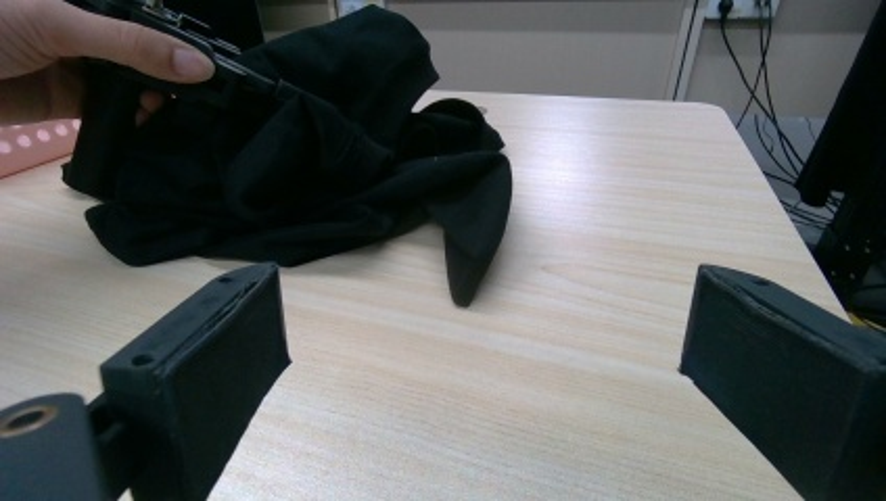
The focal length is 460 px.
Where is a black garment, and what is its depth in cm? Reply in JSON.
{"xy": [285, 184], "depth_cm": 23.3}
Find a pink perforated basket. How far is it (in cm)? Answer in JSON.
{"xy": [34, 142], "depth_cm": 37.7}
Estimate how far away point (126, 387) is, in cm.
5.7
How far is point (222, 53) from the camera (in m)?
0.268
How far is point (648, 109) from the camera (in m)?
0.465
